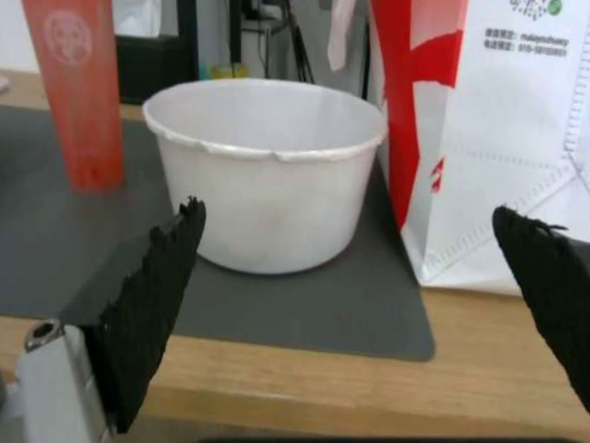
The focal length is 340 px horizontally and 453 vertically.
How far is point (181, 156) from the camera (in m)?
0.264
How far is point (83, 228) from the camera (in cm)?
36.4
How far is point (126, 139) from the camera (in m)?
0.545
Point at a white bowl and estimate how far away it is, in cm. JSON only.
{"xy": [266, 171], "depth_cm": 25.2}
